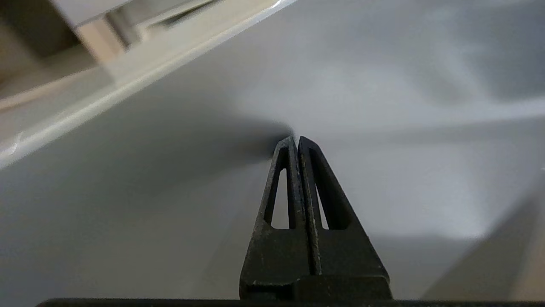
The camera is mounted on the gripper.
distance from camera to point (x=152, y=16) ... 17.2 in.
